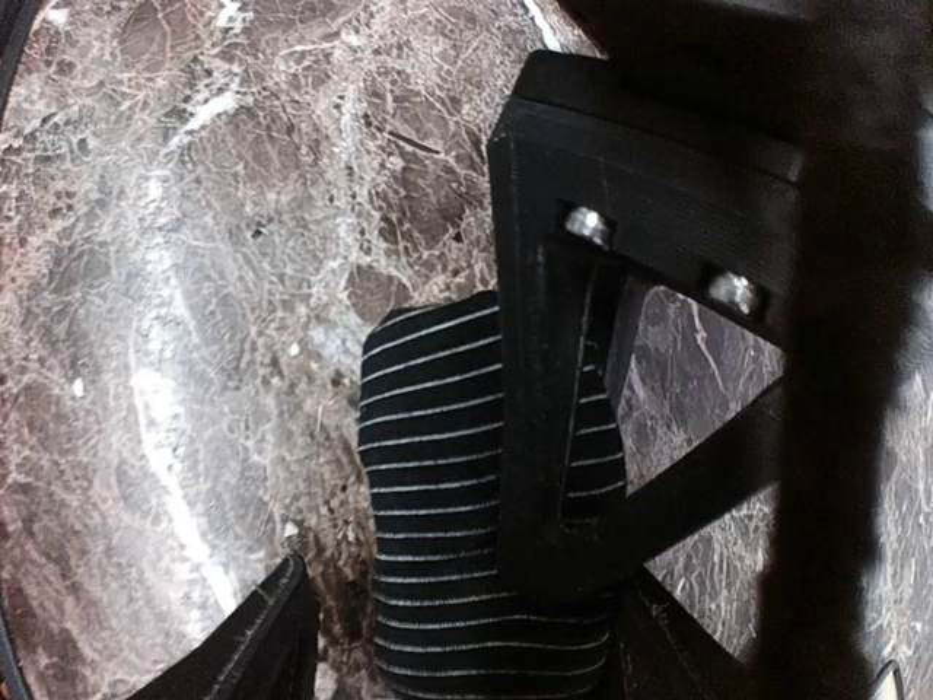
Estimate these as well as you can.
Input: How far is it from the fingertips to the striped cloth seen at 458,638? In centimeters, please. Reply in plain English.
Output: Distance from the fingertips to the striped cloth seen at 458,638: 0.9 centimetres.
